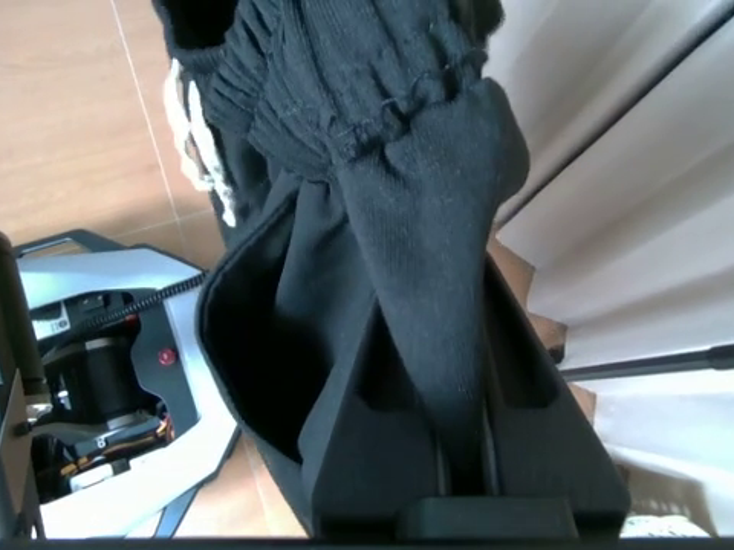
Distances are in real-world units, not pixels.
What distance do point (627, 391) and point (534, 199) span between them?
19.77 inches

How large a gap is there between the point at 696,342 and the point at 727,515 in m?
0.398

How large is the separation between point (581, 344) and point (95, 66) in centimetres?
140.4

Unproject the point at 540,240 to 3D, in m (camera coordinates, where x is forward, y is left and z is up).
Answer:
(1.168, -0.423, 0.083)

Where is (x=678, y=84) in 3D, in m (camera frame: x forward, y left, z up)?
(0.627, -0.418, 0.256)

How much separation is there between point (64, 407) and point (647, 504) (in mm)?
1271

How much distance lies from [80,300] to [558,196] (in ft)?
3.191

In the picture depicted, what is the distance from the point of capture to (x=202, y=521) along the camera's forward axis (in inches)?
42.36

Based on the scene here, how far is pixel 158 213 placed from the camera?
3.990ft

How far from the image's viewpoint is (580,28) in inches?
29.22

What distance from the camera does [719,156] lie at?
632 millimetres

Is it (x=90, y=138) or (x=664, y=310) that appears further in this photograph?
(x=90, y=138)

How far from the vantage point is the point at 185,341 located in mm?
952

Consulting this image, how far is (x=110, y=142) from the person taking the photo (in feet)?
4.052

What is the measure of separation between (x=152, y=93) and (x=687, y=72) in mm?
1176

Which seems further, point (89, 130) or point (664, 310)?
point (89, 130)

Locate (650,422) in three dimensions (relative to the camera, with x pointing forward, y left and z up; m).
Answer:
(1.045, -0.632, -0.329)

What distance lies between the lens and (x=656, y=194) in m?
0.780

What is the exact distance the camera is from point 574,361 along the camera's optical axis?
1224mm

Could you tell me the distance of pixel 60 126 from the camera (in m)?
1.230
